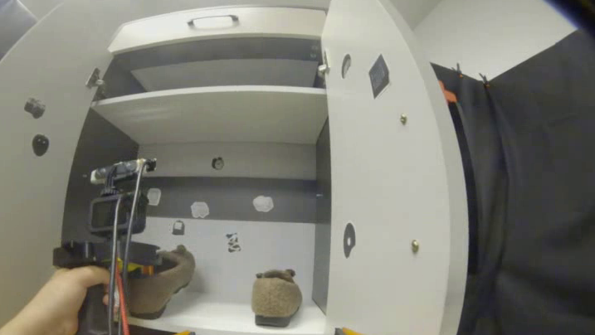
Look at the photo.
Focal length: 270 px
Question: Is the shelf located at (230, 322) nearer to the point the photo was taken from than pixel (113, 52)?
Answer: Yes.

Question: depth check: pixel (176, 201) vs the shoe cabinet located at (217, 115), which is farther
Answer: Pixel (176, 201).

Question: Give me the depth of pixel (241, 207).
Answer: About 64.5 centimetres.

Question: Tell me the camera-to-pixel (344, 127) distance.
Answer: About 33.5 centimetres.

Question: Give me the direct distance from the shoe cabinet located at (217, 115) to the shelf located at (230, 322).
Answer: About 46.3 centimetres.

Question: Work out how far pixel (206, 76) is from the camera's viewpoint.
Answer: About 64.1 centimetres.

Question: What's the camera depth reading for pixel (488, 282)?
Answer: About 72.4 centimetres.

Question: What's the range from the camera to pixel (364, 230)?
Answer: About 23.5 centimetres.

